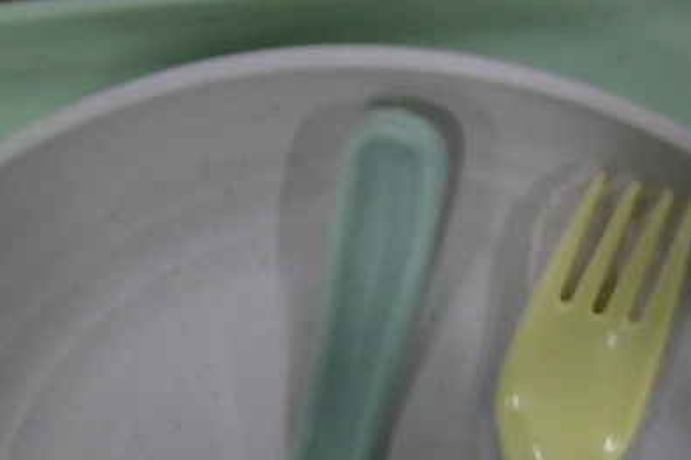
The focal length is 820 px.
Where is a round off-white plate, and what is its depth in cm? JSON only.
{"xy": [102, 299], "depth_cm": 13.6}
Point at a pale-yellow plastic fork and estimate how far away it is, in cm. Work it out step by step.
Pixel: (582, 357)
Edge pixels: (498, 420), (617, 459)
Span in pixels = sqrt((617 - 498)^2 + (459 - 420)^2) = 125 px
Actual span: about 2.1 cm
Depth = focal length * actual span / span in pixels = 820 * 2.1 / 125 = 13.8 cm
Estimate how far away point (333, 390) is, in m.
0.140
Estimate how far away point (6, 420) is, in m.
0.139
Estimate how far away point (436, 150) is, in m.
0.129
